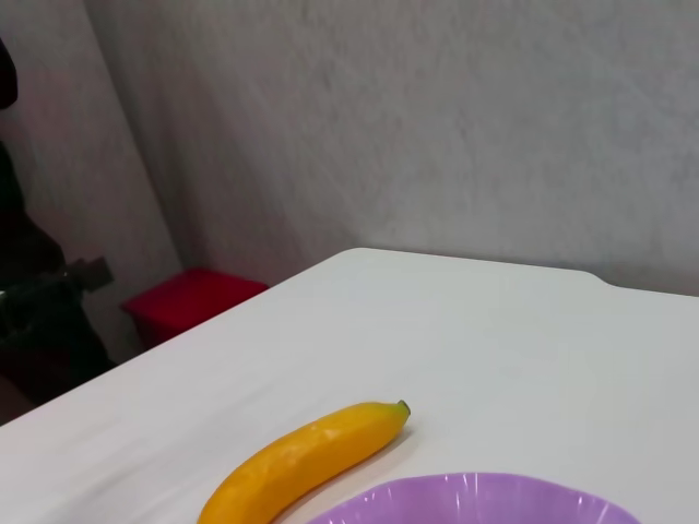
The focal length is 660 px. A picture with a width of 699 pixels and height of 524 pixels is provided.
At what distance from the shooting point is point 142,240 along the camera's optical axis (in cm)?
159.3

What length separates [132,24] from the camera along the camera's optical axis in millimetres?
1257

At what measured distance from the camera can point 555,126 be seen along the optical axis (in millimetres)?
643

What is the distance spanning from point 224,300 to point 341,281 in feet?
1.693

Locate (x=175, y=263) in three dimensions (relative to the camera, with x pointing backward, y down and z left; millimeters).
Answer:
(-1649, 0, 451)

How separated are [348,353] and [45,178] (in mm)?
1077

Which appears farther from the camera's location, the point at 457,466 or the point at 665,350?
the point at 665,350

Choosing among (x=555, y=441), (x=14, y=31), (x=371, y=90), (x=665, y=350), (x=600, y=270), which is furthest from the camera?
(x=14, y=31)

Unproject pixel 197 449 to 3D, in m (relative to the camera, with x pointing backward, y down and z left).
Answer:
(-0.566, 0.158, 0.136)

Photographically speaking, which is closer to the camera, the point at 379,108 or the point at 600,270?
the point at 600,270

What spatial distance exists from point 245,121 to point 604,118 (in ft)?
2.136

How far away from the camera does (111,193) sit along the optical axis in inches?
60.69

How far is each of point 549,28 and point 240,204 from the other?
760 mm

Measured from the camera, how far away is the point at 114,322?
5.184ft

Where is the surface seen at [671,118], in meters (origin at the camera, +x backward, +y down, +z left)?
(-0.554, -0.121, -0.261)

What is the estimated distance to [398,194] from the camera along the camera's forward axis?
0.871 m

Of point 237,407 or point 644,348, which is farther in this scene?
point 237,407

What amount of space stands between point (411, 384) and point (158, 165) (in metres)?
1.076

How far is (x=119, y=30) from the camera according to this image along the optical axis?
131.3 cm

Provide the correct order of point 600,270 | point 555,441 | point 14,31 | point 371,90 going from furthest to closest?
point 14,31, point 371,90, point 600,270, point 555,441

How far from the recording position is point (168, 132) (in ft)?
4.452

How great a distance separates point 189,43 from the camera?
112.0cm

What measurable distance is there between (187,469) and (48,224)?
1109 mm
